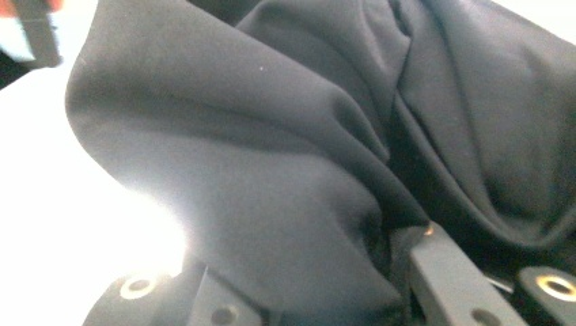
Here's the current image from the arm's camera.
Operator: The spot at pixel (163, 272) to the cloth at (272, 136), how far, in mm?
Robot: Looks like 38 mm.
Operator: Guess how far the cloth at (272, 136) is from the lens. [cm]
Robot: Somewhere near 6.7 cm.
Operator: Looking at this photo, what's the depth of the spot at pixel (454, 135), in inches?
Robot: The camera is 4.0 in from the spot at pixel (454, 135).
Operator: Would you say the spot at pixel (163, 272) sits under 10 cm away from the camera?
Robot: Yes.
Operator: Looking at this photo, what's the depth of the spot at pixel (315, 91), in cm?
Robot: Approximately 6.7 cm.
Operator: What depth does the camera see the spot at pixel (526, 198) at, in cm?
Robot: Depth: 10.3 cm.
